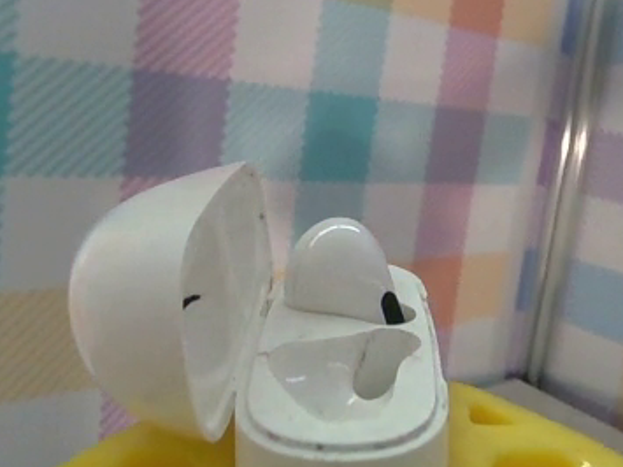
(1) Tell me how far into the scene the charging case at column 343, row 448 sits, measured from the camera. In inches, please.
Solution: approx. 2.3 inches
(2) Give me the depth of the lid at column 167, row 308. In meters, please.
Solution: approx. 0.060 meters
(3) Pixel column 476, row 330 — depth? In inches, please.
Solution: approx. 35.2 inches
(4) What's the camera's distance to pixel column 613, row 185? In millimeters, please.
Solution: approx. 878 millimeters
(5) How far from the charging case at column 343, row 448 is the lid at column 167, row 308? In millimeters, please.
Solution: approx. 19 millimeters
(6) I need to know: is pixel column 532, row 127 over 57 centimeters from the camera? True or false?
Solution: true
